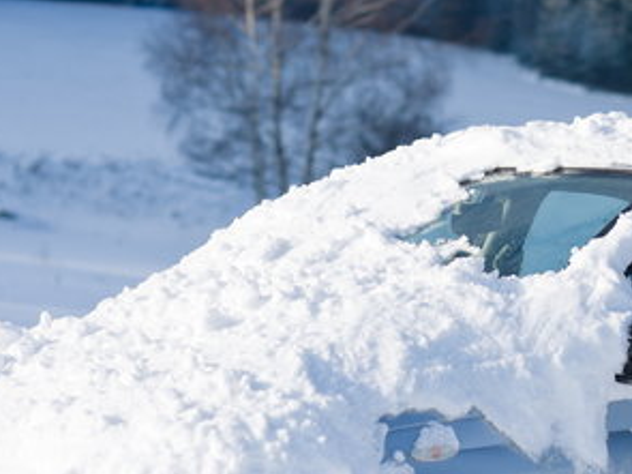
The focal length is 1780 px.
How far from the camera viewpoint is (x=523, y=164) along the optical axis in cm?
505

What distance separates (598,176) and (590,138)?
21 centimetres

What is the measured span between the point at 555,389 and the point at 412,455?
419 millimetres

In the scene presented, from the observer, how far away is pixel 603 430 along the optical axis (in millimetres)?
4139

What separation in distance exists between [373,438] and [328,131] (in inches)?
1101

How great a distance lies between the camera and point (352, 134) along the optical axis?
32.4m

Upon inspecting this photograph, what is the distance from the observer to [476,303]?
14.1ft

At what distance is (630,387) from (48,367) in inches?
56.3

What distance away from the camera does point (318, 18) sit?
3143cm

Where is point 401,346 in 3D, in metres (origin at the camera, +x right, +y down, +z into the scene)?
(0.20, 0.25, 4.13)

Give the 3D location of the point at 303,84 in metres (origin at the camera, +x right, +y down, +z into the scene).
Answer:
(-0.21, -2.60, 30.56)

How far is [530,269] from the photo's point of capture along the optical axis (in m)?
4.53

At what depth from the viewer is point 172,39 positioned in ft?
111

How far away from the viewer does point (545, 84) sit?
182ft

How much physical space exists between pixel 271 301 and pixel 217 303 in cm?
17

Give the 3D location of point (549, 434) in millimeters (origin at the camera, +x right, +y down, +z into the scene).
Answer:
(537, 455, 4079)

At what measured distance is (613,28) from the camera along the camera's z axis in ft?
182
